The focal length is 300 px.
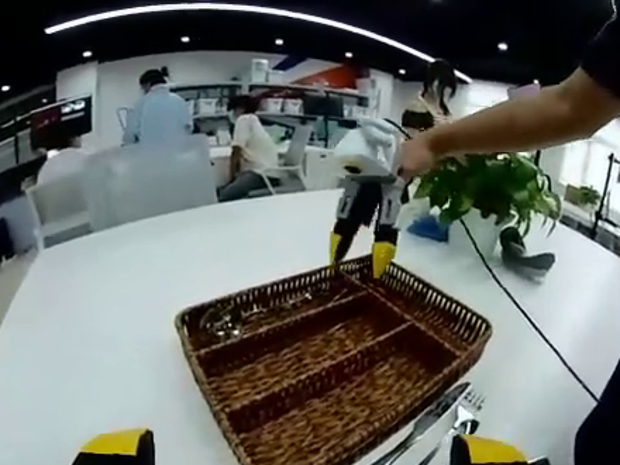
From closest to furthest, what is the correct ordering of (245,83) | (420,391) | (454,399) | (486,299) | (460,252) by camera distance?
(420,391) → (454,399) → (486,299) → (460,252) → (245,83)

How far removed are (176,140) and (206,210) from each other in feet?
0.966

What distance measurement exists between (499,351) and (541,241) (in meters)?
0.795

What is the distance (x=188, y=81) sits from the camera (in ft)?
12.317

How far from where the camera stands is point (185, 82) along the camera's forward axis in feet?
12.280

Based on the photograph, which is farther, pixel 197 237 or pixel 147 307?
pixel 197 237

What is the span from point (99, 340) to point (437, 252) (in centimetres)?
71.5

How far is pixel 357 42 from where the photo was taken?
4257mm

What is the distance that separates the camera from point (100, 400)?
0.800 feet

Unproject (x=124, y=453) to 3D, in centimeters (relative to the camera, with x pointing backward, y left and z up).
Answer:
(-6.1, 6.0, -6.6)

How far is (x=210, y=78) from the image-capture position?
152.40 inches

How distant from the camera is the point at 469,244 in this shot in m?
0.671

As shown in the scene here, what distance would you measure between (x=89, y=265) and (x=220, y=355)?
501 millimetres

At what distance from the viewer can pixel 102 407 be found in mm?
236

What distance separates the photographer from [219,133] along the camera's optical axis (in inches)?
165.25

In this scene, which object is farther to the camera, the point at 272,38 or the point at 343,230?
the point at 272,38

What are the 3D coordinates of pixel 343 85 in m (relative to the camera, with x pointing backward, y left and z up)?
(-4.701, -0.563, 2.584)

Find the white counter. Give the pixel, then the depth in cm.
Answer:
(93, 336), 34.7 cm
